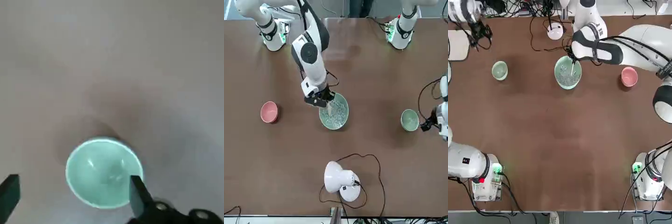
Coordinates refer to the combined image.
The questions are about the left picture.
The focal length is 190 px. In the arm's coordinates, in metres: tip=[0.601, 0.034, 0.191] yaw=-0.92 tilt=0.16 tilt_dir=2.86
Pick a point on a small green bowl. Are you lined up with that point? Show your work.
Small green bowl: at (104, 172)
Going straight down, the gripper lands at: (96, 121)
Error right in the image: about 0.018 m
Error up in the image: about -0.094 m
Image right, in the arm's axes = (cos(yaw), sin(yaw)) = (cos(-0.92), sin(-0.92)) = (0.606, -0.796)
Image up, in the arm's axes = (-sin(yaw), cos(yaw)) = (0.796, 0.606)
Move = error right * image right + error up * image up = 0.018 * (0.606, -0.796) + (-0.094) * (0.796, 0.606) = (-0.064, -0.071) m
Goal = tip + move = (0.601, 0.034) + (-0.064, -0.071) = (0.537, -0.037) m
Length of the move = sqrt((-0.064)^2 + (-0.071)^2) = 0.096 m
Lined up (within 0.02 m)? 0.096 >= 0.02, so no
